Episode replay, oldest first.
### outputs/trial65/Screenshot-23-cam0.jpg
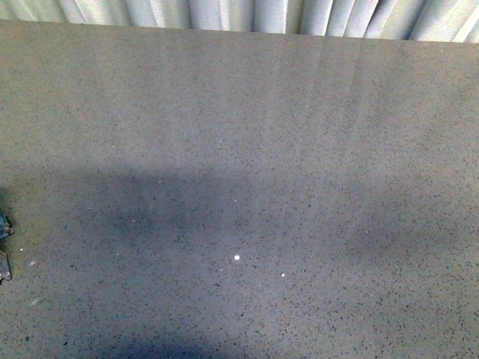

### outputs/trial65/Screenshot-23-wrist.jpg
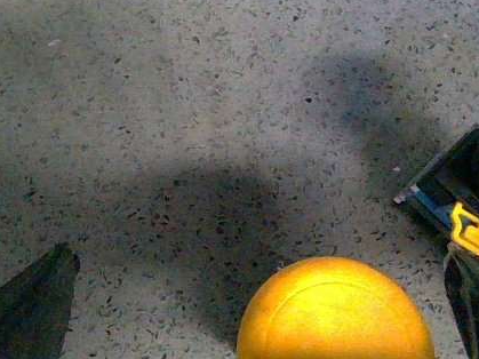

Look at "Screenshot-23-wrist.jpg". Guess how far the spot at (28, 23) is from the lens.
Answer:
About 198 millimeters
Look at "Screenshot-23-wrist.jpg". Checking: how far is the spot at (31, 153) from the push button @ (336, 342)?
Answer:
About 142 millimeters
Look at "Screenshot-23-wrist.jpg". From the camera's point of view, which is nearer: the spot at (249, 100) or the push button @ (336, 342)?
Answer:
The push button @ (336, 342)
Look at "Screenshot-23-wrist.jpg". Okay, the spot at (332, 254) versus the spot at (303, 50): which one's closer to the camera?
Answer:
The spot at (332, 254)
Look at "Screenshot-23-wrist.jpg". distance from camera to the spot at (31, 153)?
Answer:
About 177 millimeters
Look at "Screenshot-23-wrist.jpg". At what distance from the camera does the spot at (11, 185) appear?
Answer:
About 173 millimeters
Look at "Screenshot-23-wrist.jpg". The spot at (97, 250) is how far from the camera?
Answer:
About 166 millimeters
